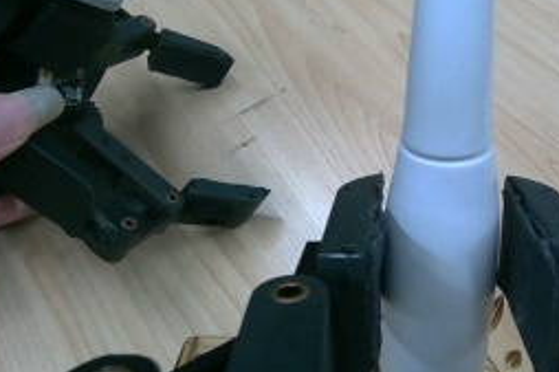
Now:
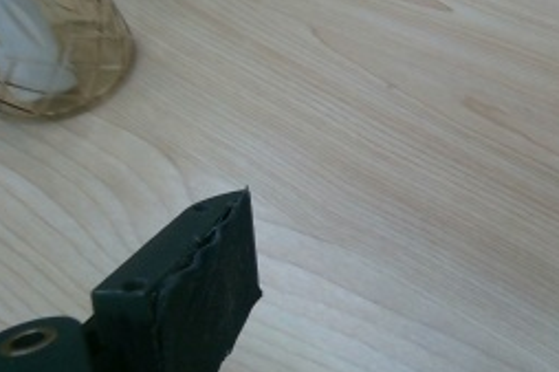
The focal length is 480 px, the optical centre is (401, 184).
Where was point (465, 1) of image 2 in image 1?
out of view
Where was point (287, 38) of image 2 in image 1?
out of view
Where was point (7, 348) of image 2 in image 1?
on the gripper
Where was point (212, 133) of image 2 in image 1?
out of view
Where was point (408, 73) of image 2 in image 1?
out of view
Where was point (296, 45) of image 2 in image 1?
out of view
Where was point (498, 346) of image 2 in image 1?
out of view
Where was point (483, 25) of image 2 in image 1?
out of view
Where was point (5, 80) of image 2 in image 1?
out of view
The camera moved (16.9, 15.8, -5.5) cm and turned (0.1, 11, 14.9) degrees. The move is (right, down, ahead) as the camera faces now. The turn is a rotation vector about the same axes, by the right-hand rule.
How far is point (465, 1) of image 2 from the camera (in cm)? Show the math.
Match in image 1: out of view, so can't triangulate
Depth ≈ 26.2 cm
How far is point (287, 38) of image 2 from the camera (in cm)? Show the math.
Match in image 1: out of view, so can't triangulate
Depth ≈ 24.8 cm
